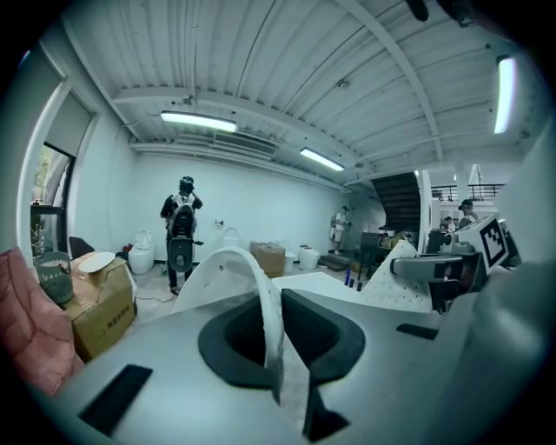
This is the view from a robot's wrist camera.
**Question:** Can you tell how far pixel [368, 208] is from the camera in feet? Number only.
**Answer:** 16.2

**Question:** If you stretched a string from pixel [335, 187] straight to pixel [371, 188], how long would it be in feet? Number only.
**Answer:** 4.9

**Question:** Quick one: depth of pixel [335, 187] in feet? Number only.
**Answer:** 13.6

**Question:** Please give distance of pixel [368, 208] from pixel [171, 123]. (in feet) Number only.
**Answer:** 22.6

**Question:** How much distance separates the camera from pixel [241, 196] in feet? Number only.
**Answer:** 10.4

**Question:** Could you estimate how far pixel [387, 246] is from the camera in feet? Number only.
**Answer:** 8.5

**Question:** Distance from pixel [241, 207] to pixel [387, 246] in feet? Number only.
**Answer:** 12.2

